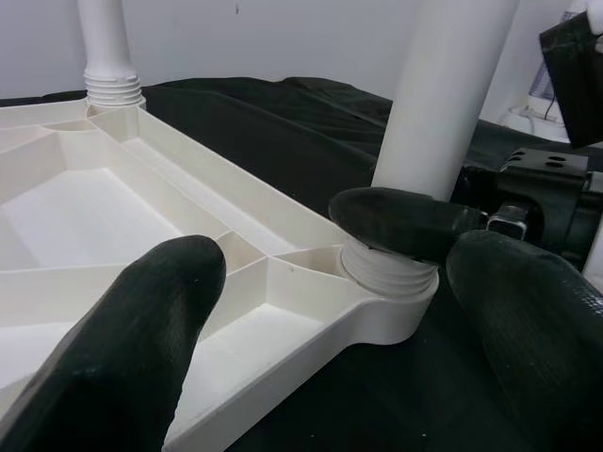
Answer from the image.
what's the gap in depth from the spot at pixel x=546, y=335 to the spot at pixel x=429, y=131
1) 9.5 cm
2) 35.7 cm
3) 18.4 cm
1
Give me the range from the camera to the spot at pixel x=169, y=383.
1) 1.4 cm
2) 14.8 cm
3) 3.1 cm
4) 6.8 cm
4
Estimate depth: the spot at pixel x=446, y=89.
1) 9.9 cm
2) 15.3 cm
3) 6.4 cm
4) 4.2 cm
2
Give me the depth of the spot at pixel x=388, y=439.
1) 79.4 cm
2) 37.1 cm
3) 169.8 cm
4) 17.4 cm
4
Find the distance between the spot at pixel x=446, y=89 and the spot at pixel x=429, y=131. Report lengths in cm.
1.7 cm
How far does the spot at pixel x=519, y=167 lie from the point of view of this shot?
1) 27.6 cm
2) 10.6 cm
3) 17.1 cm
3
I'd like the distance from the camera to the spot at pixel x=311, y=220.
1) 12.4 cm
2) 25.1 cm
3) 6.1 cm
2
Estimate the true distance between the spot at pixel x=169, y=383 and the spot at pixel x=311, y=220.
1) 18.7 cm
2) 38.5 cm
1
